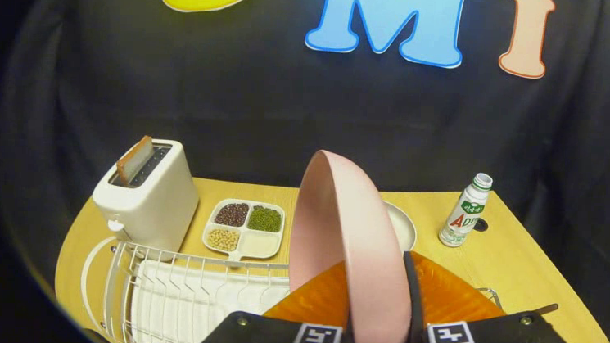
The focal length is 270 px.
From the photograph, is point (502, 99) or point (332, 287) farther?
point (502, 99)

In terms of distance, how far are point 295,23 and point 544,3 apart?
644 mm

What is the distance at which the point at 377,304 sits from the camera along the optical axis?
0.083 m

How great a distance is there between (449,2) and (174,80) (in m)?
0.653

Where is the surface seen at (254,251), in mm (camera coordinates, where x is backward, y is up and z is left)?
(-479, -169, 103)

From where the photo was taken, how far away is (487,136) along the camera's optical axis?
1.931ft

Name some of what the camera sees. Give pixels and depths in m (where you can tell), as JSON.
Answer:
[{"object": "wooden table", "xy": [528, 270], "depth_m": 0.394}, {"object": "pink plate", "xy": [349, 254]}, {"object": "small white bottle", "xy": [464, 211], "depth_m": 0.434}, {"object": "pale rounded dish", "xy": [402, 224], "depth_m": 0.549}, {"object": "white wire dish rack", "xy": [185, 302]}]

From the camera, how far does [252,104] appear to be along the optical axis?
58.3cm

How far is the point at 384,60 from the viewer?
19.91 inches

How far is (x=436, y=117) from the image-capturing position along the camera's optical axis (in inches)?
22.47

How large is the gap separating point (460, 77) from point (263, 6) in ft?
1.590

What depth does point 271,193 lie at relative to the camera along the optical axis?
0.658m

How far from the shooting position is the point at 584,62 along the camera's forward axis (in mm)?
398

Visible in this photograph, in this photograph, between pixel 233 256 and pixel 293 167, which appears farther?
pixel 293 167

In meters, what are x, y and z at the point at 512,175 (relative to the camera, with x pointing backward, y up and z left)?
(-0.663, -0.029, -0.646)

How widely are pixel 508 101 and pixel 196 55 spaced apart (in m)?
0.784

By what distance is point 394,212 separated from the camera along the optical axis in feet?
1.898

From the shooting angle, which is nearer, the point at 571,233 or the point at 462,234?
the point at 462,234
